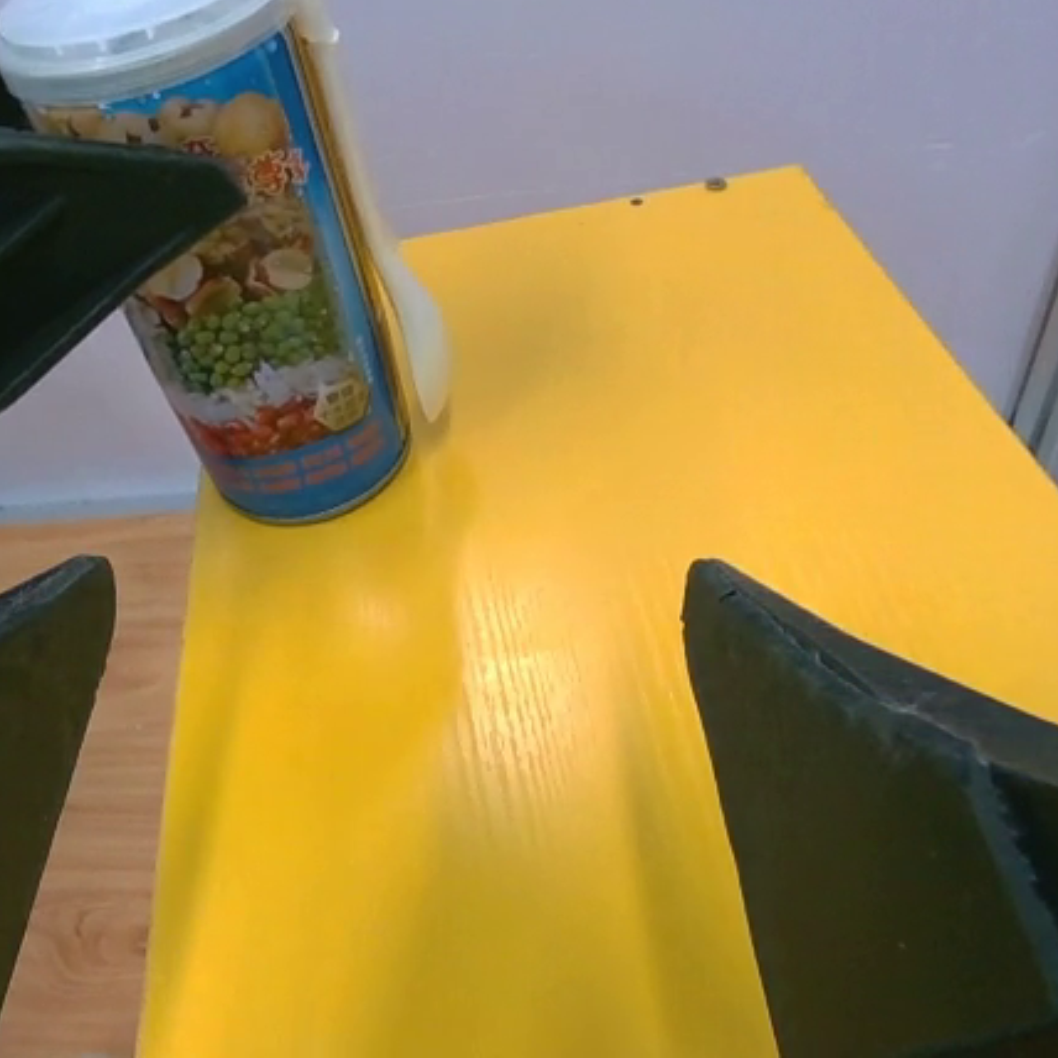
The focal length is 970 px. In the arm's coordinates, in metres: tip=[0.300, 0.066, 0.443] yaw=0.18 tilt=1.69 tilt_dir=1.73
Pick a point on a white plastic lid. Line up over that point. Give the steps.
White plastic lid: at (137, 18)
Spot straight below the gripper: (470, 841)
Offset right in the picture ≈ -0.043 m
Offset up in the picture ≈ 0.100 m
Picture right, in the arm's axes = (cos(yaw), sin(yaw)) = (cos(0.18), sin(0.18)) = (0.984, 0.179)
Picture up, in the arm's axes = (-sin(yaw), cos(yaw)) = (-0.179, 0.984)
Move = offset right × picture right + offset up × picture up = -0.043 × (0.984, 0.179) + 0.100 × (-0.179, 0.984) = (-0.060, 0.091) m
Goal = tip + move = (0.300, 0.066) + (-0.060, 0.091) = (0.240, 0.157) m
Length of the move = √((-0.060)² + 0.091²) = 0.109 m
Lined up to begin with (within 0.02 m)? 0.109 ≥ 0.02, so no
